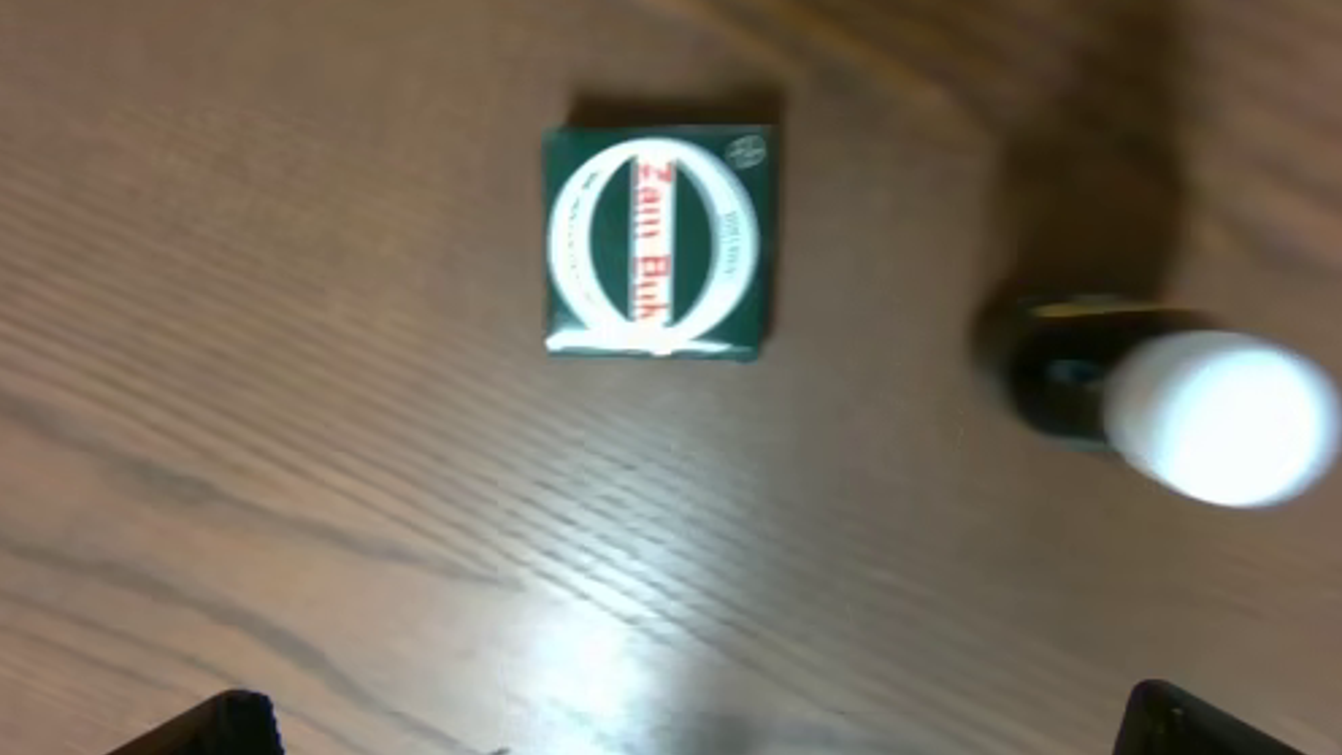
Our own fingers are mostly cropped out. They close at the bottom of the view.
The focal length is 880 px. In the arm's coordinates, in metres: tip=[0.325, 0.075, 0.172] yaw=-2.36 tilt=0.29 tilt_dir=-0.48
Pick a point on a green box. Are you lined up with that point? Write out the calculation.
Green box: pixel (661, 201)
Where the gripper would land: (727, 425)
Offset right in the image ≈ -0.018 m
Offset up in the image ≈ 0.066 m
Image right, in the arm's axes = (cos(yaw), sin(yaw)) = (cos(-2.36), sin(-2.36)) = (-0.710, -0.704)
Image up, in the arm's axes = (-sin(yaw), cos(yaw)) = (0.704, -0.710)
Move = offset right * image right + offset up * image up = -0.018 * (-0.710, -0.704) + 0.066 * (0.704, -0.710) = (0.059, -0.034) m
Target = tip + move = (0.325, 0.075) + (0.059, -0.034) = (0.384, 0.041) m
Length of the move = sqrt(0.059^2 + (-0.034)^2) = 0.068 m
Lined up (within 0.02 m)? 0.068 >= 0.02, so no
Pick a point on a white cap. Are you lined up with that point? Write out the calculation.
White cap: pixel (1221, 404)
Where the gripper would land: (727, 425)
Offset right in the image ≈ 0.090 m
Offset up in the image ≈ 0.027 m
Image right, in the arm's axes = (cos(yaw), sin(yaw)) = (cos(-2.36), sin(-2.36)) = (-0.710, -0.704)
Image up, in the arm's axes = (-sin(yaw), cos(yaw)) = (0.704, -0.710)
Move = offset right * image right + offset up * image up = 0.090 * (-0.710, -0.704) + 0.027 * (0.704, -0.710) = (-0.045, -0.083) m
Target = tip + move = (0.325, 0.075) + (-0.045, -0.083) = (0.280, -0.008) m
Length of the move = sqrt((-0.045)^2 + (-0.083)^2) = 0.094 m
Lined up (within 0.02 m)? 0.094 >= 0.02, so no
